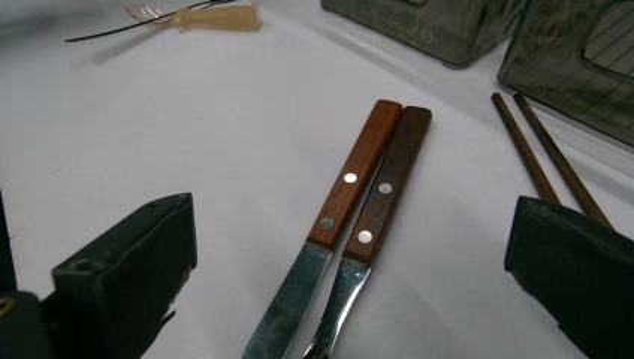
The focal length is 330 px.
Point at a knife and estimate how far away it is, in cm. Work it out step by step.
Position in the image: (368, 235)
Opposite edges: (354, 229), (383, 241)
Size in the image = sqrt((383 - 354)^2 + (241 - 229)^2) = 31 px
Physical size: about 1.3 cm
Distance from the camera = focal length * physical size / size in the image = 330 * 1.3 / 31 = 13.8 cm
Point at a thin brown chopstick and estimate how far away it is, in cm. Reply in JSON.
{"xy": [588, 205], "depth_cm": 14.2}
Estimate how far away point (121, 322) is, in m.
0.056
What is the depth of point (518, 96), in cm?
18.7
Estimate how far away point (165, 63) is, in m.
0.261
